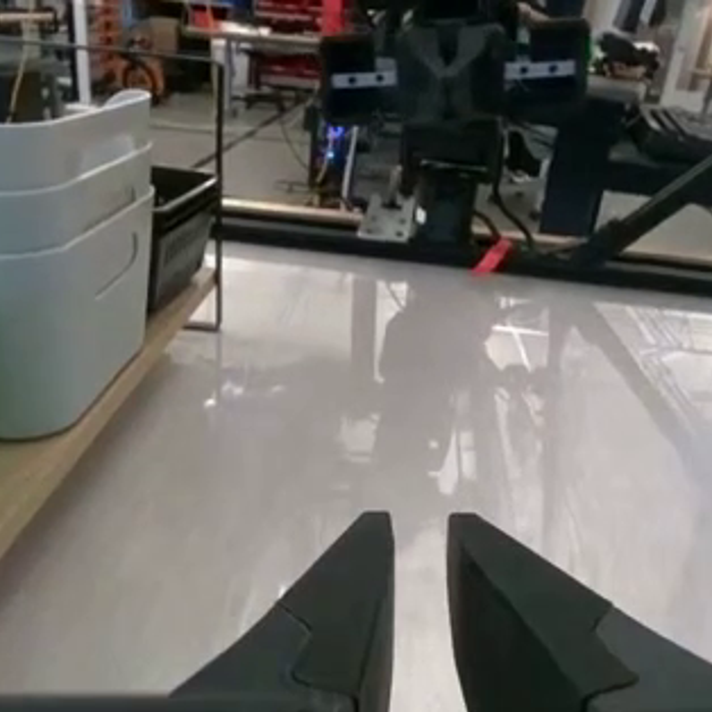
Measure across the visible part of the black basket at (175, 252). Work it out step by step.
Actual size ≈ 7.5 cm
Edge pixels: (182, 290), (186, 170)
Size in pixels = sqrt((186 - 182)^2 + (290 - 170)^2) = 120 px
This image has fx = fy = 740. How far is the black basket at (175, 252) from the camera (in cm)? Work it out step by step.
Distance = focal length * actual size / size in pixels = 740 * 7.5 / 120 = 46.2 cm
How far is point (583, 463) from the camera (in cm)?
34.8
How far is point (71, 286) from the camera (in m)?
0.301
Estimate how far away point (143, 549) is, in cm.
27.8
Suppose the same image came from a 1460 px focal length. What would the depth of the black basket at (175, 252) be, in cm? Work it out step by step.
Distance = focal length * actual size / size in pixels = 1460 * 7.5 / 120 = 91.2 cm
